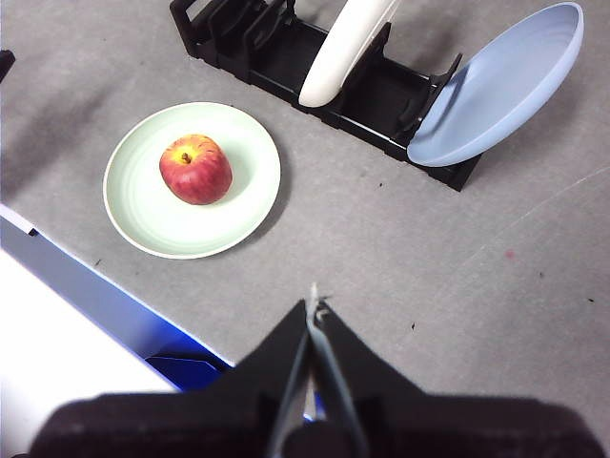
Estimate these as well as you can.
**Tell me how wide the apple is.**
It's about 0.068 m across.

**What's the distance to the apple from the camera position?**
Its depth is about 0.440 m.

**Say the depth of the green plate.**
0.488 m from the camera.

